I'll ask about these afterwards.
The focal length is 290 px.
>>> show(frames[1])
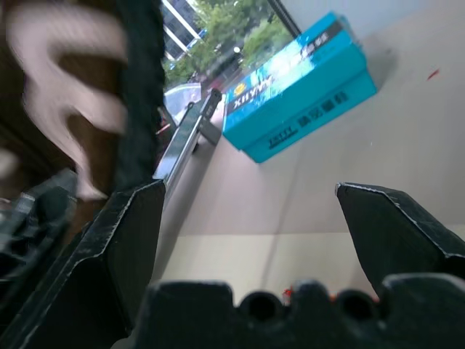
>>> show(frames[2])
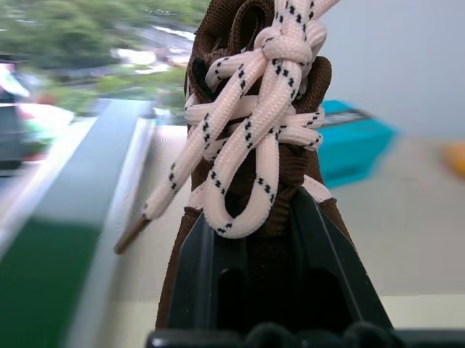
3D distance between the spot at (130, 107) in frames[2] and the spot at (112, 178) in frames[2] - 20.9 centimetres
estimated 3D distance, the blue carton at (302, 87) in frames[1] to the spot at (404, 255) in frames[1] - 36.5 centimetres
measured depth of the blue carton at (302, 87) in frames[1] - 40.0 centimetres
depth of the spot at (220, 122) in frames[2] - 6.9 centimetres
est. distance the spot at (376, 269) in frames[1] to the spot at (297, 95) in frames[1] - 36.0 centimetres
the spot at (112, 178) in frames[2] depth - 32.5 centimetres
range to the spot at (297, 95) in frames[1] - 40.8 centimetres
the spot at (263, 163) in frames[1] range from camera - 49.6 centimetres
